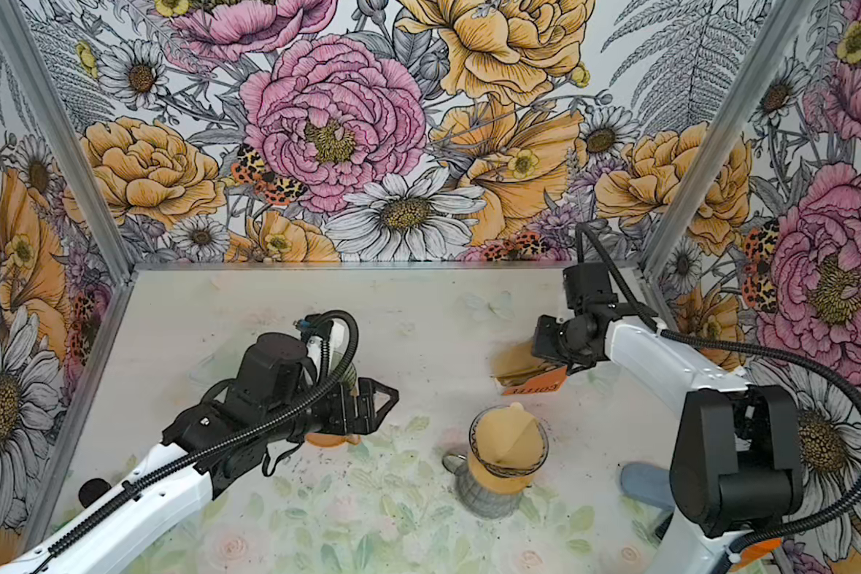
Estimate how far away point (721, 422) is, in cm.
50.5
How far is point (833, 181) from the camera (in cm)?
79.9
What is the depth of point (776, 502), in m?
0.51
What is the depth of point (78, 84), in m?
0.97
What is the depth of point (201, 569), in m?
0.83
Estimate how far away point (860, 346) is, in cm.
76.0
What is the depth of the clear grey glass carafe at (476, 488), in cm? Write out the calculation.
Edges: (440, 466), (511, 511)
Actual size ≈ 12.7 cm
Apparent size = √((511 - 440)² + (511 - 466)²) = 84 px
Focal length ≈ 550 px
Depth = focal length · actual size / apparent size = 550 · 12.7 / 84 = 83.2 cm
